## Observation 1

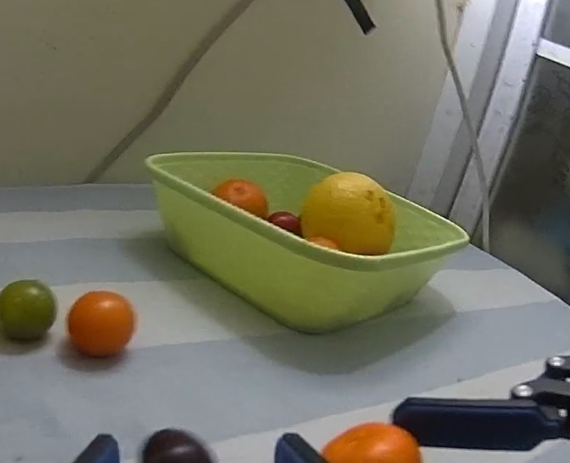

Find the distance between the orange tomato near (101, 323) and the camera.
About 0.211 meters
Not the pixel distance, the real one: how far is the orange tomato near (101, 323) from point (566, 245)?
About 0.601 meters
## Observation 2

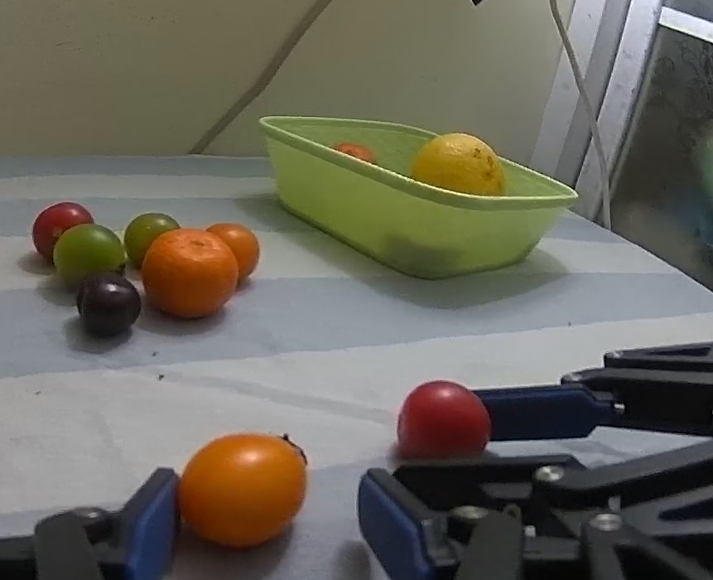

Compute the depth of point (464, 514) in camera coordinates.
About 0.115 meters
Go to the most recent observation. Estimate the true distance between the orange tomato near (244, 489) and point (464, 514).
About 0.056 meters
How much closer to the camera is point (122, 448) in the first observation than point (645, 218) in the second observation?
0.536 meters
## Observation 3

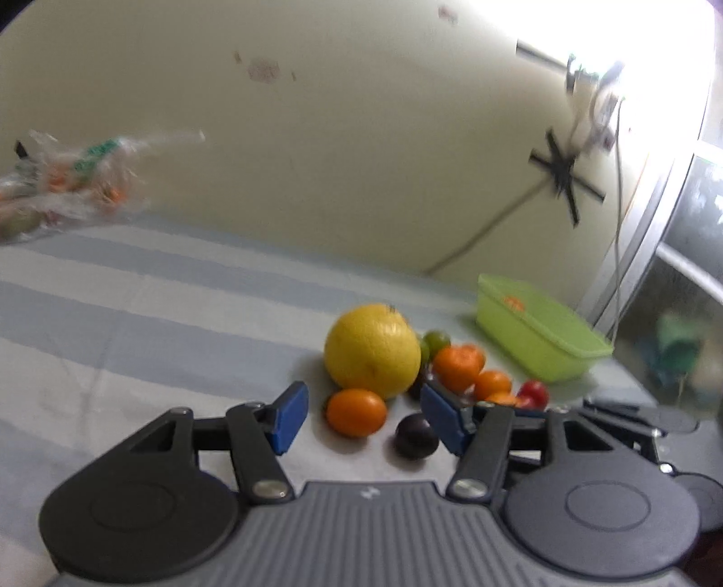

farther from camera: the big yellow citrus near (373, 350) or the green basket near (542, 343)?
The green basket
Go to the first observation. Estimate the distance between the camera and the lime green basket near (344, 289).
About 0.267 meters
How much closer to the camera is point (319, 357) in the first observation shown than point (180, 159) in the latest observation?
0.089 meters
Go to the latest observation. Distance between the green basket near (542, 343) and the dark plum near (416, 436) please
About 0.208 meters
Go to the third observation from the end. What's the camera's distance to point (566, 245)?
About 0.623 meters
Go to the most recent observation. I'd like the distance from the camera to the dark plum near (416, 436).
About 0.187 meters
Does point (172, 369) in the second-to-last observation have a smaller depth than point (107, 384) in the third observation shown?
No
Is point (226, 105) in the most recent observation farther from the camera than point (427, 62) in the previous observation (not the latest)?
No
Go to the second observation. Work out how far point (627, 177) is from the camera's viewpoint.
About 0.721 meters
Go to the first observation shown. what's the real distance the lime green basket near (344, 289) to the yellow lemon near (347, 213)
About 0.081 meters
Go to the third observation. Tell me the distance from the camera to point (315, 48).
About 0.327 meters
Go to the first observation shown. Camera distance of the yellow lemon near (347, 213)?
About 0.337 meters
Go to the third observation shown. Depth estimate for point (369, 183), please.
About 0.447 meters
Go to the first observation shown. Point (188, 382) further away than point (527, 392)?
Yes
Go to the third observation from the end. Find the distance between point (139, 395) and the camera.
About 0.203 meters
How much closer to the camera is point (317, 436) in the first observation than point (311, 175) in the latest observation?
0.211 meters
